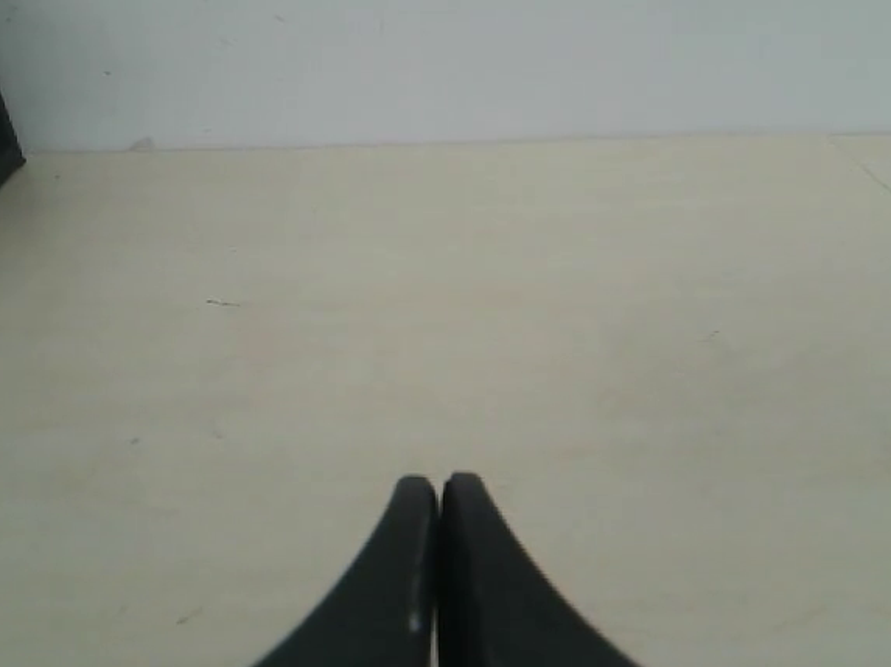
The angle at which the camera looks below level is 37 degrees.
